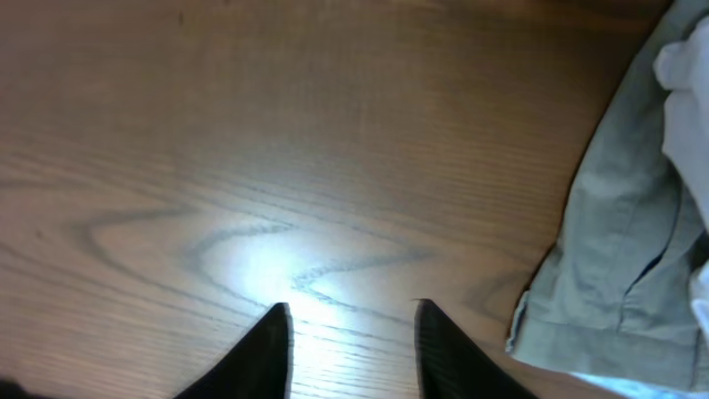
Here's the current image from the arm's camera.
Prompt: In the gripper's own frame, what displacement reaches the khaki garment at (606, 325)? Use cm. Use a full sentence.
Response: Move 19.4 centimeters to the right, 13.0 centimeters down and 13.7 centimeters forward.

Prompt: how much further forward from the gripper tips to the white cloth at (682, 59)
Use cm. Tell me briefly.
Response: Roughly 18.6 centimeters.

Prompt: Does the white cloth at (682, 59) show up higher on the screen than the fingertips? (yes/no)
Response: Yes.

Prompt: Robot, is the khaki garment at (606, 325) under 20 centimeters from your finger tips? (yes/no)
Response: No

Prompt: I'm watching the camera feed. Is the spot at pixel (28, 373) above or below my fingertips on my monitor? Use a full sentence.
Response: The spot at pixel (28, 373) appears below the fingertips in the image.

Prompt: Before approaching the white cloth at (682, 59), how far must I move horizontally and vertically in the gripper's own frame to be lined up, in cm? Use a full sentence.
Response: It's 22.1 centimeters to the right and 5.6 centimeters up in the gripper's frame.

